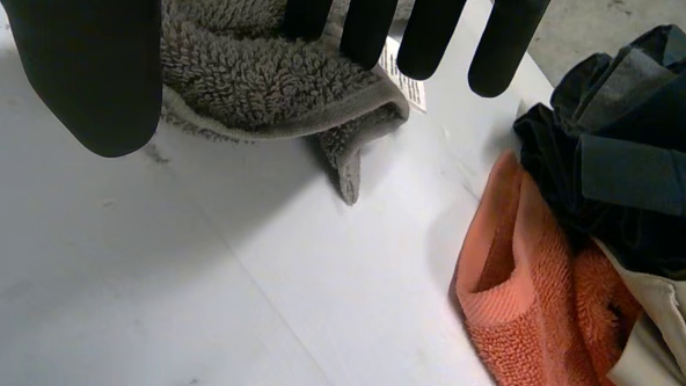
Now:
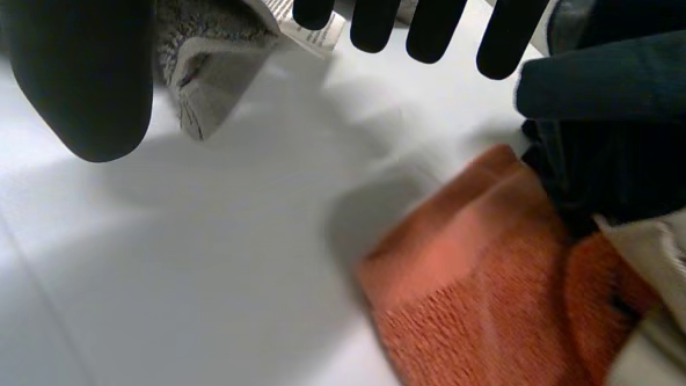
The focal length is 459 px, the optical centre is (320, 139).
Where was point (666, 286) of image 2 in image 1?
[662, 318]
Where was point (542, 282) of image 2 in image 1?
[560, 288]
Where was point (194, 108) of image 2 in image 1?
[352, 182]
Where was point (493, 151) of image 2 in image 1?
[504, 160]
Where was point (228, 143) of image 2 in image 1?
[364, 199]
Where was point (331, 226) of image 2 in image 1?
[432, 258]
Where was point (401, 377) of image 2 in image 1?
[488, 367]
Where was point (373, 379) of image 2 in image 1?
[473, 371]
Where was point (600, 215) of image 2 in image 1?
[605, 245]
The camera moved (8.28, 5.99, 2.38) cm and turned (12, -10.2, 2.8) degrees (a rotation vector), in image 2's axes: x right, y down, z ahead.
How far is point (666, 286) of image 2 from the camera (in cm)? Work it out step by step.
Match in image 1: (662, 318)
Lens distortion: small
Without the rotation = (662, 318) rotated by (-12, 10.2, -2.8) degrees = (884, 464)
Shift in x = 884 − 666 = 218 px
Pixels from centre = 884 − 320 = 564 px
Depth = (focal length × move right − pixels from centre × move ahead) ÷ shift = (459 × 8.28 − 564 × 2.38) ÷ 218 = (3800.52 − 1342.32) ÷ 218 = 2458.2 ÷ 218 = 11.3 cm
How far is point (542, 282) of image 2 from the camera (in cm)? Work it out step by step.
Match in image 1: (560, 288)
Lens distortion: small
Without the rotation = (560, 288) rotated by (-12, 10.2, -2.8) degrees = (722, 415)
Shift in x = 722 − 542 = 180 px
Pixels from centre = 722 − 320 = 402 px
Depth = (focal length × move right − pixels from centre × move ahead) ÷ shift = (459 × 8.28 − 402 × 2.38) ÷ 180 = (3800.52 − 956.76) ÷ 180 = 2843.76 ÷ 180 = 15.8 cm
